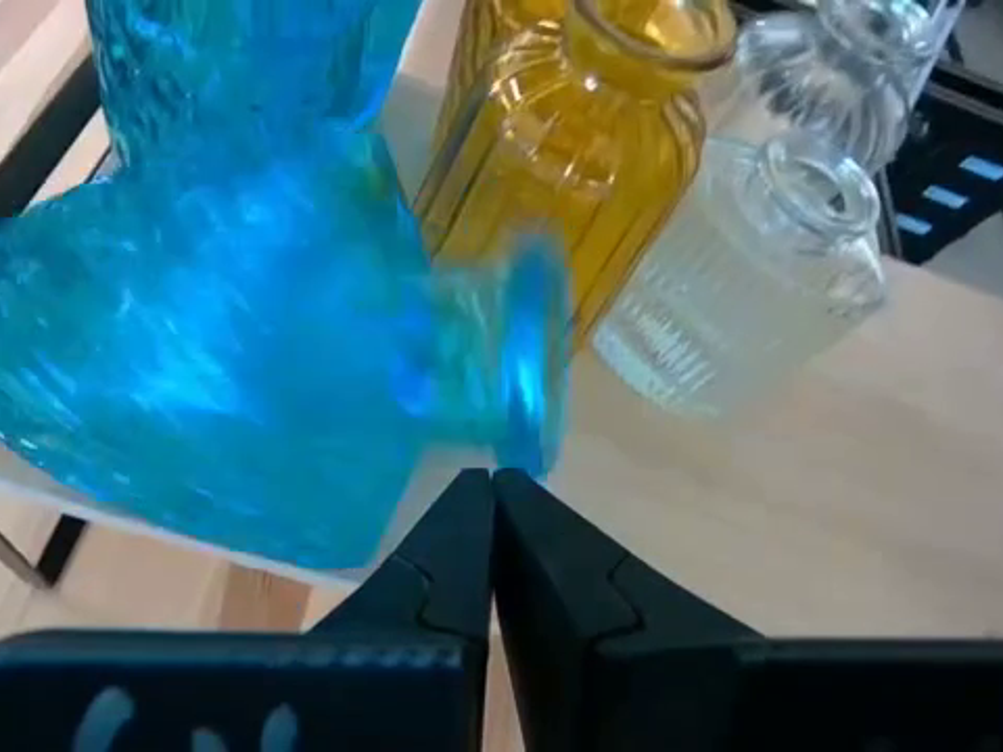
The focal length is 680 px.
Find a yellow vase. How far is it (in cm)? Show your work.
Pixel: (567, 159)
Edges: (481, 73), (683, 191)
Size in the image = sqrt((683 - 481)^2 + (191 - 73)^2) = 234 px
True size ≈ 5.1 cm
Depth = focal length * true size / size in the image = 680 * 5.1 / 234 = 14.8 cm
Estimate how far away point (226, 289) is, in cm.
12.3
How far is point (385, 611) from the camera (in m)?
0.061
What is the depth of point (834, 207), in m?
0.169
